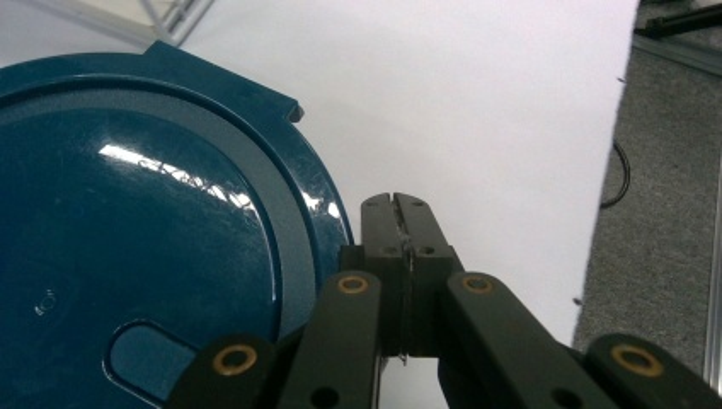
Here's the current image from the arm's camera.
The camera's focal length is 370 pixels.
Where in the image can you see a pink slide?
No pink slide in view.
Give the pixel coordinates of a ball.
No ball visible.
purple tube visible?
No.
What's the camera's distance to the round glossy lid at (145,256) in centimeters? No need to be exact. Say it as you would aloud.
Thirteen centimetres.
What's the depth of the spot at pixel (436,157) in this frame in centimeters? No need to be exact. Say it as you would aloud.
Eighteen centimetres.
